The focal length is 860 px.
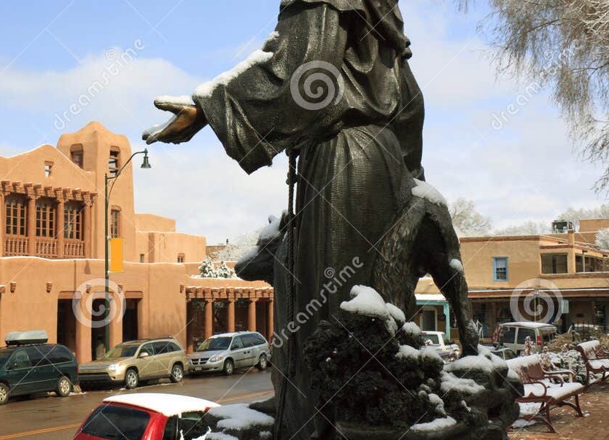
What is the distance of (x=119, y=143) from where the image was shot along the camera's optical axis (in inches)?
1553

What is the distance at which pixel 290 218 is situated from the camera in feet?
13.8

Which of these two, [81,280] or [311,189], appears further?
[81,280]

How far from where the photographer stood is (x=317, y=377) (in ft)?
11.3

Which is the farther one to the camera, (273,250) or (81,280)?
(81,280)

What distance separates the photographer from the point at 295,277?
405 centimetres

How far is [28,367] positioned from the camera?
22997mm

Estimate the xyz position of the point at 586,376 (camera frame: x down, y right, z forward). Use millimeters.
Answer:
(3173, 5652, 18183)

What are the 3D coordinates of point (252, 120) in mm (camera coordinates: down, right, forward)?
(-420, -221, 3629)

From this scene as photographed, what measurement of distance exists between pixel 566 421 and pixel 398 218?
12181mm

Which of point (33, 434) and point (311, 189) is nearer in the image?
point (311, 189)

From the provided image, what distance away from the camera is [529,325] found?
28.9 m

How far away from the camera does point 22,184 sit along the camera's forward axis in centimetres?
3304

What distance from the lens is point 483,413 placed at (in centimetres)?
362

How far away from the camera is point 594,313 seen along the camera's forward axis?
5146 centimetres

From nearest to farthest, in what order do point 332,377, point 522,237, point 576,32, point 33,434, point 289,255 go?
point 332,377 < point 289,255 < point 33,434 < point 576,32 < point 522,237

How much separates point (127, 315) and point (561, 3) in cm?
2114

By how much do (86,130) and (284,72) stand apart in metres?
36.3

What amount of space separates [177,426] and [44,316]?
69.3ft

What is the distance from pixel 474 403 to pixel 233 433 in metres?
1.19

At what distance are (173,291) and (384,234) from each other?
1303 inches

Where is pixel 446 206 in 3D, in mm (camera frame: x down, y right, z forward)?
(-62, 640, 4016)

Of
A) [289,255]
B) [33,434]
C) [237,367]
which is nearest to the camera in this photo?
[289,255]
